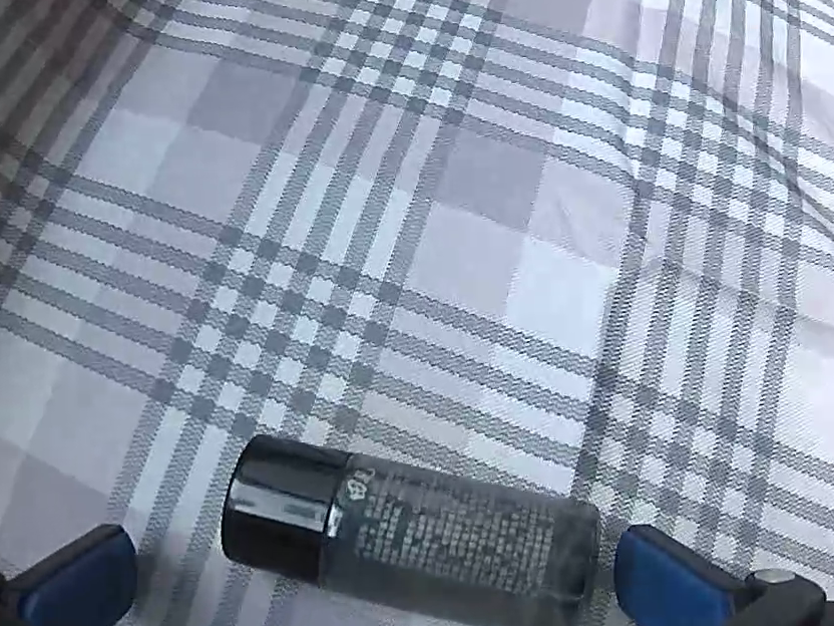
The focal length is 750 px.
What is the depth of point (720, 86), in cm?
19.7
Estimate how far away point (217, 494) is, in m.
0.161
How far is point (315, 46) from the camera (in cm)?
20.5
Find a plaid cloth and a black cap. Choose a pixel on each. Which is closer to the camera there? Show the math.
Plaid cloth: at (363, 139), depth ~ 19.2 cm
Black cap: at (283, 508), depth ~ 13.8 cm
Compare the depths: 13.8 < 19.2
Answer: black cap
